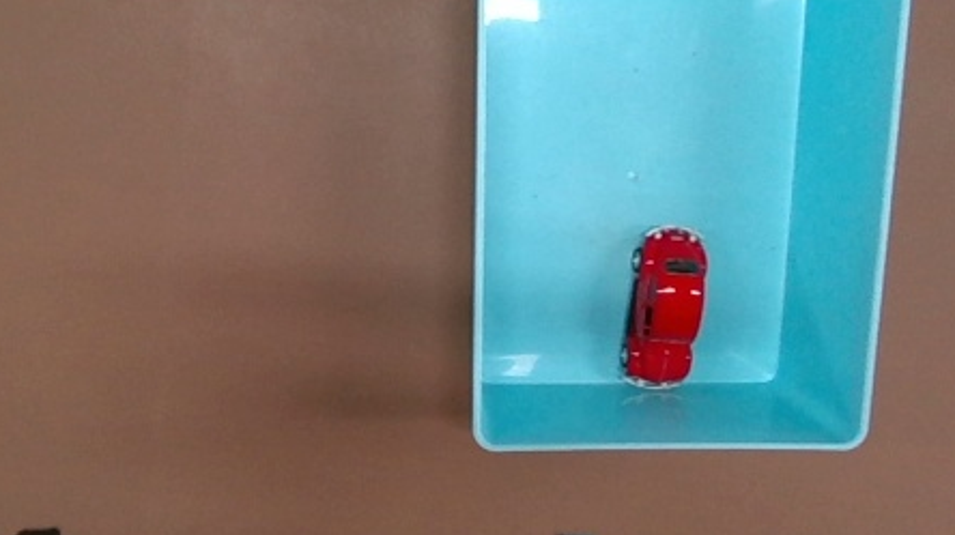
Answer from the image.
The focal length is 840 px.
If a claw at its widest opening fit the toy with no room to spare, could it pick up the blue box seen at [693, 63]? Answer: no
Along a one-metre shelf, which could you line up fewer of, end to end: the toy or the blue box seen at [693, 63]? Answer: the blue box
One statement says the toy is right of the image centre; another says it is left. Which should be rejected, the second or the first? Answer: the second
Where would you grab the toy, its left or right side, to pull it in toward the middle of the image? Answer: left
